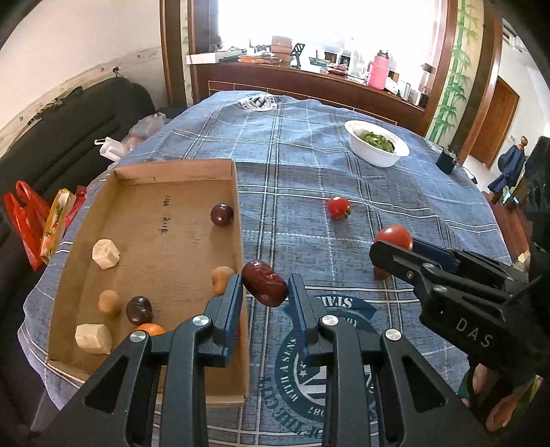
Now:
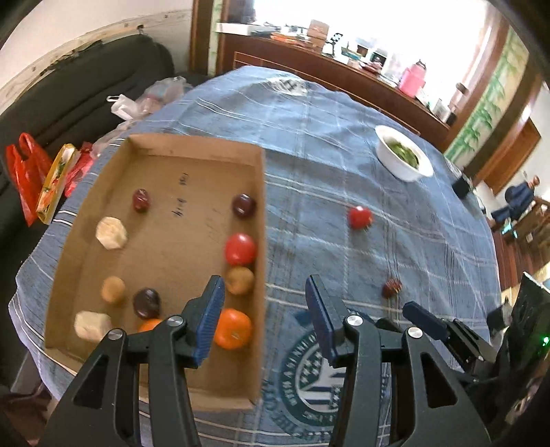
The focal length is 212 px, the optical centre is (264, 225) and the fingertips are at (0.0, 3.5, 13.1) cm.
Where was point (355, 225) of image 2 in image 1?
[335, 215]
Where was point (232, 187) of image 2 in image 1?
[210, 201]
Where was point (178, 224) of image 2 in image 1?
[164, 239]
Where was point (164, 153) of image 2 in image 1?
[147, 180]
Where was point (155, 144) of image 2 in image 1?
[138, 174]
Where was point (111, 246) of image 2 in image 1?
[105, 264]
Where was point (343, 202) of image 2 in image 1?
[321, 196]
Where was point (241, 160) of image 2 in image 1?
[217, 176]
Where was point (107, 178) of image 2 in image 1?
[98, 209]
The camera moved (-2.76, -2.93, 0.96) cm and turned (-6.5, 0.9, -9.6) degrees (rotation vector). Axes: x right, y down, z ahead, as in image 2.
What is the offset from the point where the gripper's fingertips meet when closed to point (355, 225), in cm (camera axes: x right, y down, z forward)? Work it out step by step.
Same point in image 1: (335, 215)
Lens distortion: small
With the camera's turn undone = (335, 215) rotated by (6.5, -0.9, 9.6) degrees = (335, 203)
Parallax in y = 203 - 225 = -22 px
Pixels from centre = 203 - 225 = -22 px
Depth = (focal length * move down - pixels from centre * move ahead) / parallax = (212 * (-2.93) - (-22) * 0.96) / (-22) = (-621.16 - (-21.12)) / (-22) = -600.04 / (-22) = 27.3 cm
Right of the camera ≈ 12.6 cm
Down from the camera ≈ 0.0 cm
From the fingertips = (right, down, depth) - fingertips = (12.6, 0.0, 27.3) - (0.0, 3.5, 13.1) = (12.6, -3.5, 14.2) cm
Would closing now pinch that exact spot? no
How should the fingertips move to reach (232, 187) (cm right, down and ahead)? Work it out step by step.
Same point in image 1: (210, 201)
Lens distortion: small
With the camera's turn undone = (210, 201) rotated by (6.5, -0.9, 9.6) degrees = (212, 167)
Parallax in x = 212 - 232 = -20 px
Pixels from centre = 212 - 264 = -52 px
Depth = (focal length * move right - pixels from centre * move ahead) / parallax = (212 * (-2.76) - (-52) * 0.96) / (-20) = (-585.12 - (-49.92)) / (-20) = -535.2 / (-20) = 26.8 cm
Right of the camera = (x - centre x) * depth / focal length = (232 - 264) * 26.8 / 212 = -4.0 cm
Down from the camera = (y - centre y) * depth / focal length = (187 - 225) * 26.8 / 212 = -4.8 cm
From the fingertips = (right, down, depth) - fingertips = (-4.0, -4.8, 26.8) - (0.0, 3.5, 13.1) = (-4.0, -8.3, 13.7) cm
Would closing now pinch that exact spot? no
